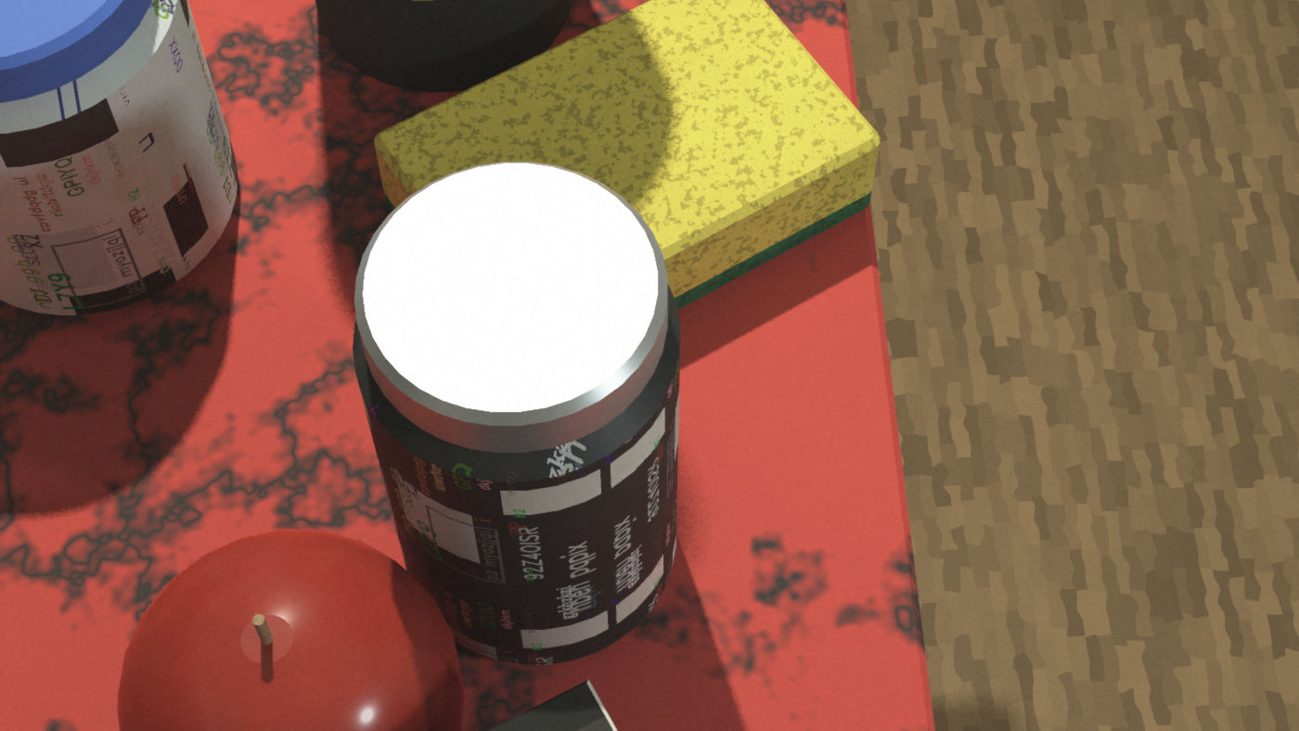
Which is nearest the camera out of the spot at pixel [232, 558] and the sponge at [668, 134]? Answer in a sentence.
In this photo, of the spot at pixel [232, 558] and the sponge at [668, 134], the one closer to the camera is the spot at pixel [232, 558].
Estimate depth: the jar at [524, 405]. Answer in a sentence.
In this image, the depth of the jar at [524, 405] is roughly 379 millimetres.
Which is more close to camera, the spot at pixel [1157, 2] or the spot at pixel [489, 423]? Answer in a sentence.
The spot at pixel [1157, 2] and the spot at pixel [489, 423] differ in depth, and the closer of them is the spot at pixel [489, 423].
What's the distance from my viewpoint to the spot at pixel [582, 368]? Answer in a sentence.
Seen from the camera, the spot at pixel [582, 368] lies at a depth of 383 millimetres.
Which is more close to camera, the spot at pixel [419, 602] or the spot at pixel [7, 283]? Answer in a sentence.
Between the spot at pixel [419, 602] and the spot at pixel [7, 283], the one that comes first in depth is the spot at pixel [419, 602].
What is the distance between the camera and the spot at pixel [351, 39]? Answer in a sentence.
Along the camera's viewing axis, the spot at pixel [351, 39] is 564 millimetres out.
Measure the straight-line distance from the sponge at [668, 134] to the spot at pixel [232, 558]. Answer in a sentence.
The sponge at [668, 134] and the spot at pixel [232, 558] are 170 millimetres apart.
